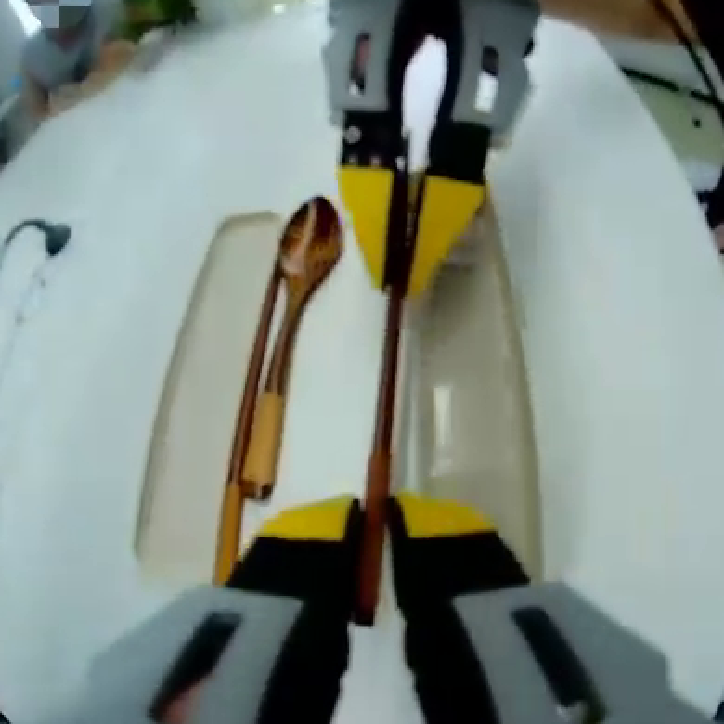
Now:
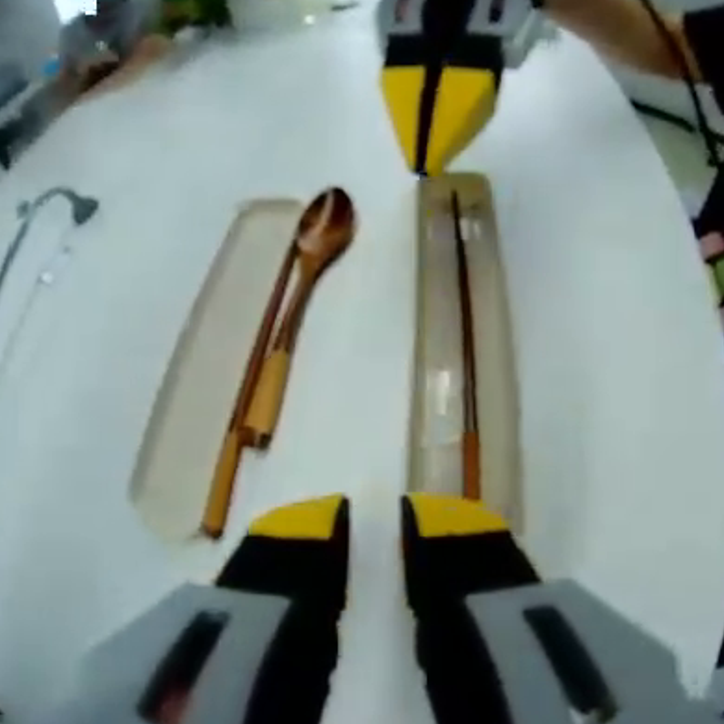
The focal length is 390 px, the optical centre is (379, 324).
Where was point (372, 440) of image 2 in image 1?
hidden
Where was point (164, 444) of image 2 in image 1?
[163, 496]
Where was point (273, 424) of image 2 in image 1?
[273, 474]
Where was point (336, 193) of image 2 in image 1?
[319, 203]
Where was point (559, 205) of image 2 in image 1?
[562, 196]
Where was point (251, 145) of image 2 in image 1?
[223, 153]
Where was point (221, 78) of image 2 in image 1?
[190, 81]
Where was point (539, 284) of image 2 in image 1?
[547, 291]
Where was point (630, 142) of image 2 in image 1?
[628, 118]
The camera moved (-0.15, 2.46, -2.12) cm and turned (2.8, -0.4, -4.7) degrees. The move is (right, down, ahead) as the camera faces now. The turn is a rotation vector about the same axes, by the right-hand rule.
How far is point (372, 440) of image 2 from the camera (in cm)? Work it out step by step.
Match in image 1: hidden, so can't triangulate
Depth ≈ 19.1 cm
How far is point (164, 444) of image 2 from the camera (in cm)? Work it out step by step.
Match in image 1: (163, 496)
Lens distortion: too large to triangulate
Depth ≈ 19.7 cm
